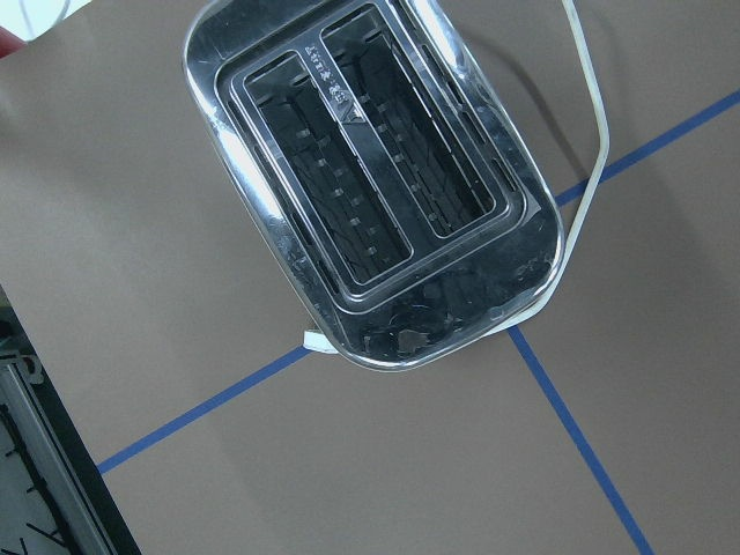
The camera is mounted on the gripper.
<question>Could you estimate how far the spot at pixel (474,446) is from the camera?
A. 147 millimeters B. 469 millimeters C. 263 millimeters D. 83 millimeters</question>
<answer>B</answer>
<question>Give me the range from the camera to the spot at pixel (23,213).
A. 238 millimeters B. 520 millimeters</question>
<answer>B</answer>
<question>Compare the depth of the spot at pixel (448,258) and the spot at pixel (483,52); which is closer to the camera?
A. the spot at pixel (448,258) B. the spot at pixel (483,52)</question>
<answer>A</answer>
<question>What's the depth to the spot at pixel (303,165)?
A. 393 millimeters B. 209 millimeters</question>
<answer>A</answer>
<question>Report the depth value at the spot at pixel (722,260).
A. 273 millimeters B. 454 millimeters</question>
<answer>B</answer>
<question>how far is it the spot at pixel (528,495) to the spot at pixel (483,52)
A. 802 millimeters B. 391 millimeters</question>
<answer>B</answer>
